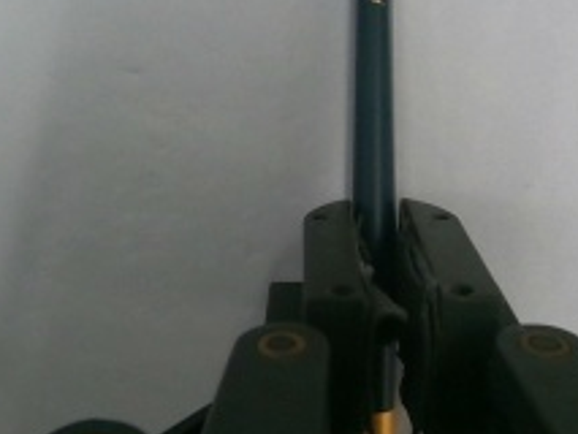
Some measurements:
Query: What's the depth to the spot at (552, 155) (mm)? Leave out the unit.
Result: 108
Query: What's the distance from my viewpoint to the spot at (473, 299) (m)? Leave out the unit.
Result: 0.074
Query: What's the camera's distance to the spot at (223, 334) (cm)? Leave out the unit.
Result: 11.2
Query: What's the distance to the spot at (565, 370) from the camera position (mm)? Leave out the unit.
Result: 65
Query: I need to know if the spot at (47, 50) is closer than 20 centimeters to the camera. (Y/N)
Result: Y
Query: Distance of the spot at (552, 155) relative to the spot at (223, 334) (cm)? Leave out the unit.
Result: 7.0
